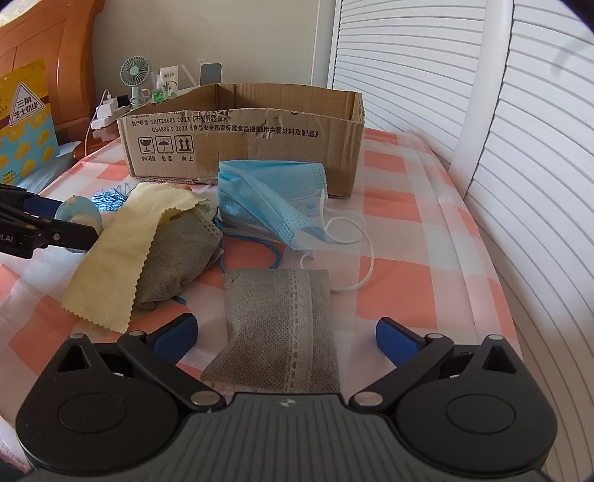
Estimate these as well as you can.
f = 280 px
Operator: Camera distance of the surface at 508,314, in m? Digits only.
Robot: 0.157
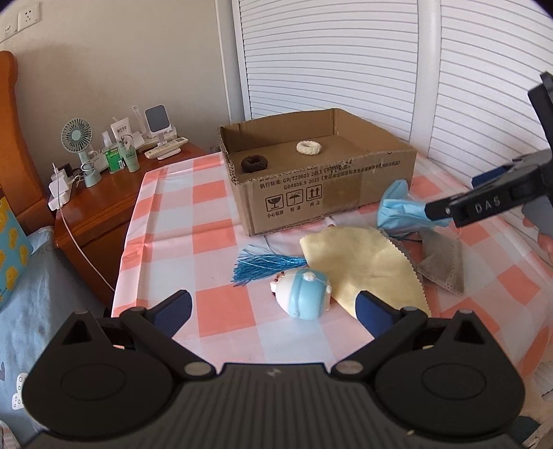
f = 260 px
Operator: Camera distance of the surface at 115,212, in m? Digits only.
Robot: 0.513
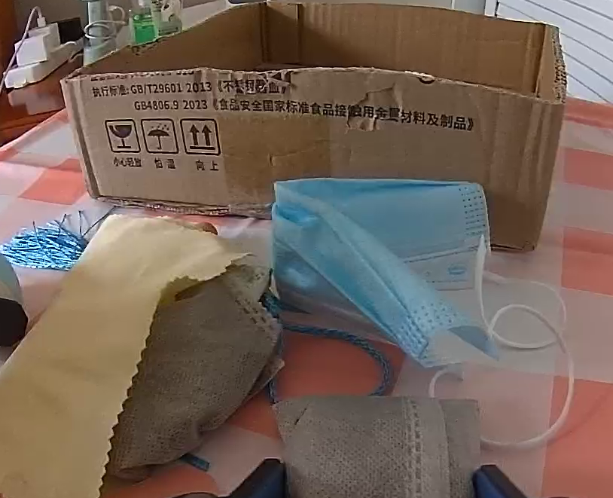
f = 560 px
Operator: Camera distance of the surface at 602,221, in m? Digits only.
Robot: 0.271
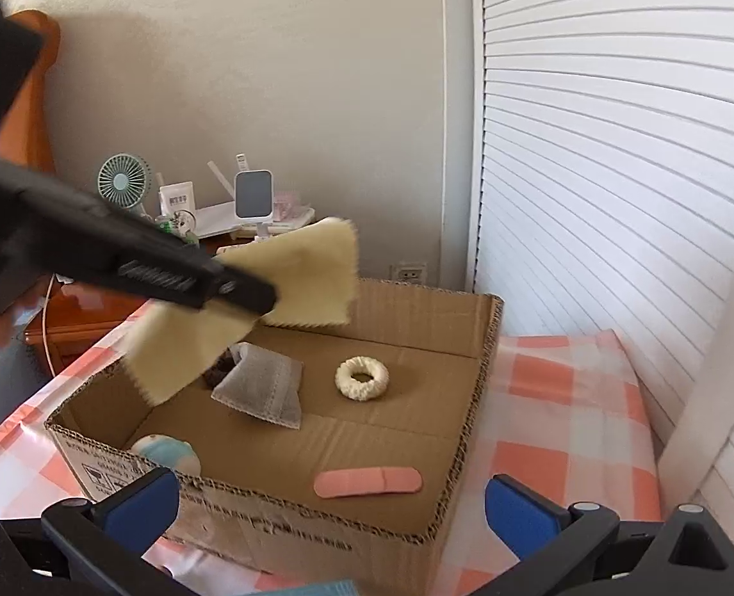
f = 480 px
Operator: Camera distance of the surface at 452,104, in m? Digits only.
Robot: 0.898
